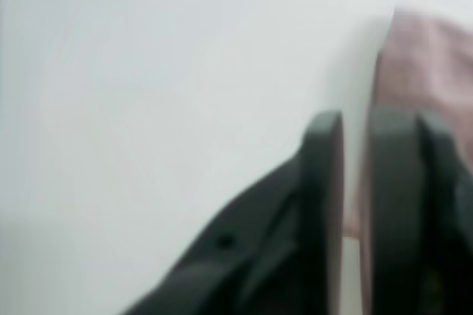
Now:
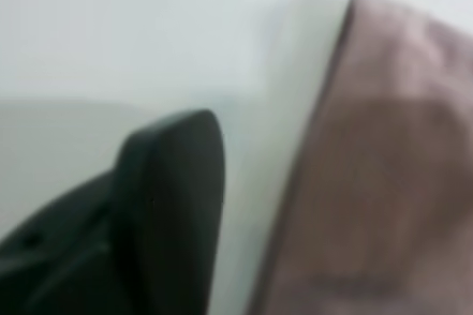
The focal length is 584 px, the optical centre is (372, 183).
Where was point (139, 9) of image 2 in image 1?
[315, 15]
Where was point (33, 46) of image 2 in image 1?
[271, 41]
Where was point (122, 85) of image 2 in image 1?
[310, 50]
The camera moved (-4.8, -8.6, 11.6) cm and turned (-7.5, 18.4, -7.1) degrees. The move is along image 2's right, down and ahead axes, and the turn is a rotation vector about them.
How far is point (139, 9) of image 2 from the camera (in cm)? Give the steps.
In image 1: (315, 15)
Lens distortion: small
With the camera's turn undone = (315, 15) rotated by (7.5, -18.4, 7.1) degrees = (135, -110)
Parallax in y = -110 − 9 = -119 px
Pixels from centre = -110 − 183 = -293 px
Depth = (focal length × move down − pixels from centre × move ahead) / parallax = (584 × (-8.6) − (-293) × 11.6) / (-119) = (-5022.4 − (-3398.8)) / (-119) = -1623.6 / (-119) = 13.6 cm
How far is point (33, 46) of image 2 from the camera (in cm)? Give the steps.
In image 1: (271, 41)
Lens distortion: small
With the camera's turn undone = (271, 41) rotated by (7.5, -18.4, 7.1) degrees = (77, -92)
Parallax in y = -92 − 46 = -138 px
Pixels from centre = -92 − 183 = -275 px
Depth = (focal length × move down − pixels from centre × move ahead) / parallax = (584 × (-8.6) − (-275) × 11.6) / (-138) = (-5022.4 − (-3190)) / (-138) = -1832.4 / (-138) = 13.3 cm
